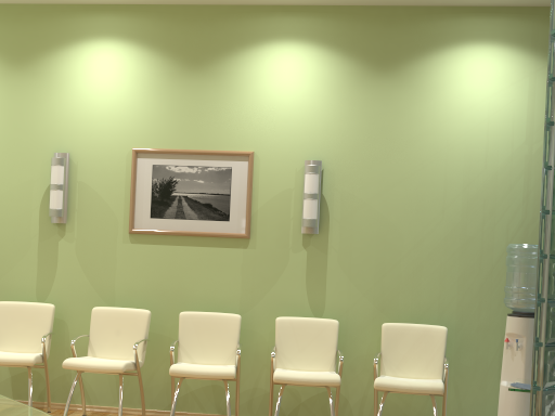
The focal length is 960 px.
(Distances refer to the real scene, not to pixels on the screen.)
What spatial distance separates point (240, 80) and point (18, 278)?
245 cm

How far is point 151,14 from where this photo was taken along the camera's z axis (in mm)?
7889

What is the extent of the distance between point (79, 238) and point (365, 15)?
2911 mm

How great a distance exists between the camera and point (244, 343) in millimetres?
7672

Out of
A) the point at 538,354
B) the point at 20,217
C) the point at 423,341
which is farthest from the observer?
the point at 20,217

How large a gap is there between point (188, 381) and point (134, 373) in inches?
22.5

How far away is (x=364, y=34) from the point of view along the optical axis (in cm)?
772

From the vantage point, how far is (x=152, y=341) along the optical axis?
305 inches

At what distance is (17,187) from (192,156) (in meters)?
1.50

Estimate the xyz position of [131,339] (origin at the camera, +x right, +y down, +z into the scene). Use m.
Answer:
(-1.15, 1.04, 7.49)

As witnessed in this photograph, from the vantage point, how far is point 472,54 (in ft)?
25.1

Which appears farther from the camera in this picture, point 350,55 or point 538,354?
point 350,55

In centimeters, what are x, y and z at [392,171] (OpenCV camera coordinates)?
(90, -28, 764)

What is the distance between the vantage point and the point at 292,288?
25.1ft

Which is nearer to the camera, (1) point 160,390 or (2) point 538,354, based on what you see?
(2) point 538,354

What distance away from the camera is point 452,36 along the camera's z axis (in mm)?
7661

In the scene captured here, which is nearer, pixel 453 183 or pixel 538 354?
pixel 538 354

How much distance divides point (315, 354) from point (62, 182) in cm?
247

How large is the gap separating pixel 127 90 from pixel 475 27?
2789mm

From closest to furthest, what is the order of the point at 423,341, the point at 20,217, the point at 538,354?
the point at 538,354
the point at 423,341
the point at 20,217

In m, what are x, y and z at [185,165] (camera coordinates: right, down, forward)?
(-0.74, -0.35, 7.79)

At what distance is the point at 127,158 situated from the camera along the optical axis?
25.7 ft

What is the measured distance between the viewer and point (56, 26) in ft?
26.1
